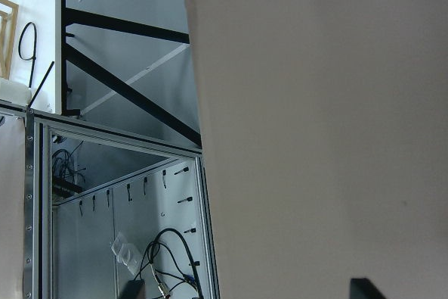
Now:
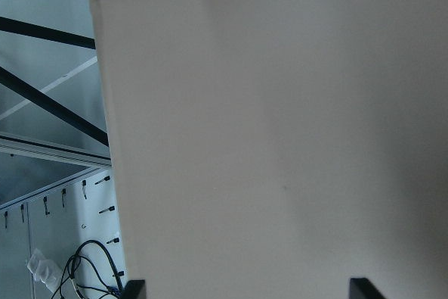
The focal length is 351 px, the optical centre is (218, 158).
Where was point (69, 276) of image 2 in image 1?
[148, 261]
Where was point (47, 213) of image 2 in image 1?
[130, 199]
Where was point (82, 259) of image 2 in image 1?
[161, 246]
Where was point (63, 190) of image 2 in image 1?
[145, 178]
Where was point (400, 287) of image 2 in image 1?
out of view
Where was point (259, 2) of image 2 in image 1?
out of view
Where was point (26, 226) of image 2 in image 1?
[111, 211]
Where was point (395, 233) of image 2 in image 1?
out of view
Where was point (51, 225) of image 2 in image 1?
[133, 211]
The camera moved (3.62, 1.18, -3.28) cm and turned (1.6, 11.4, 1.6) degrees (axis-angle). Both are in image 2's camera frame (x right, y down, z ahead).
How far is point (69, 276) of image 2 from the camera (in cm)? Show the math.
Match in image 1: (148, 261)
Lens distortion: small
Without the rotation = (148, 261) rotated by (-1.6, -11.4, -1.6) degrees = (74, 282)
Disparity in y = 282 - 276 = 6 px, too small to triangulate
Depth by eye: about 144.7 cm
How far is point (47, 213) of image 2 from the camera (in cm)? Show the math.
Match in image 1: (130, 199)
Lens distortion: small
Without the rotation = (130, 199) rotated by (-1.6, -11.4, -1.6) degrees = (52, 216)
Disparity in x = 52 - 47 = 5 px, too small to triangulate
Depth by eye: about 156.1 cm
